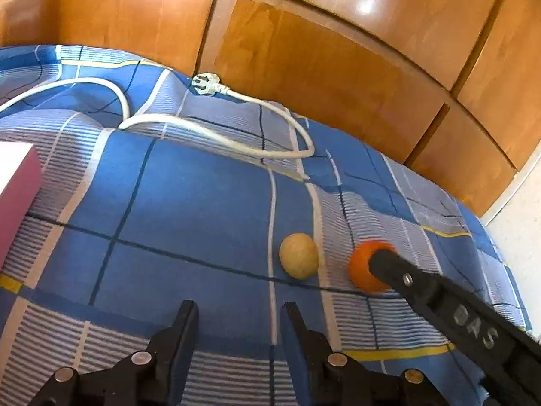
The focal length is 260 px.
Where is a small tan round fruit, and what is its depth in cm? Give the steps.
Position in the image: (299, 256)
Endpoints: (299, 233), (299, 279)
Span in the image = 279 - 233 = 46 px
Actual span ~ 2.9 cm
Depth = focal length * actual span / span in the image = 260 * 2.9 / 46 = 16.4 cm
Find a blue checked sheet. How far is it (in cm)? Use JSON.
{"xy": [138, 221], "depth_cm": 15.3}
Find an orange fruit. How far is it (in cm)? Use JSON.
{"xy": [363, 279], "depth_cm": 16.3}
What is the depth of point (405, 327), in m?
0.165
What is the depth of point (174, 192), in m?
0.170
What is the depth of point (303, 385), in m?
0.072
